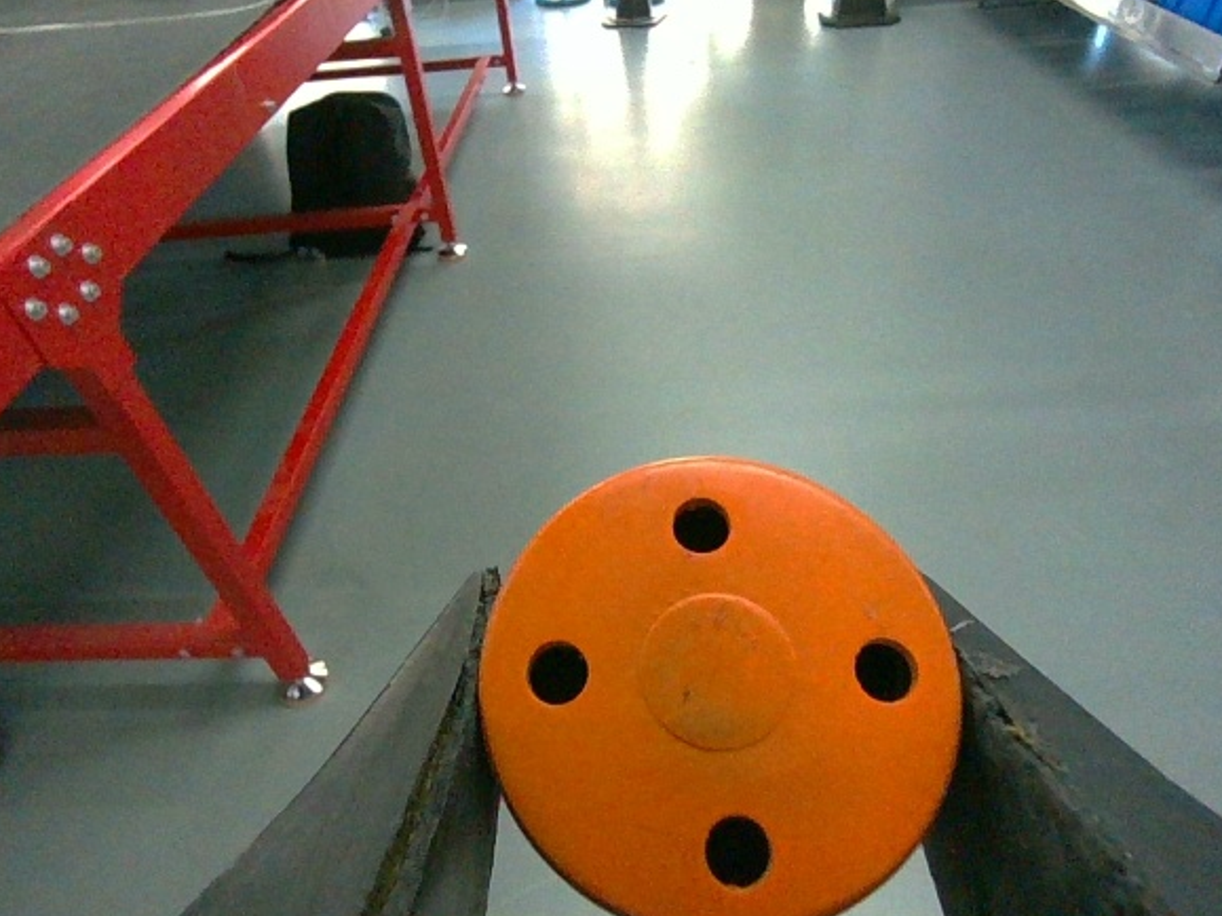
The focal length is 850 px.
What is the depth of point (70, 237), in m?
0.80
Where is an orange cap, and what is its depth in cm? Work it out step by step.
Position in the image: (718, 687)
Endpoints: (479, 690), (958, 703)
Span in the image = √((958 - 479)² + (703 - 690)²) = 479 px
True span ≈ 4.3 cm
Distance = focal length · true span / span in the image = 850 · 4.3 / 479 = 7.6 cm
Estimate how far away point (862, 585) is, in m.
0.08
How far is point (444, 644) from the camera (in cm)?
8.2
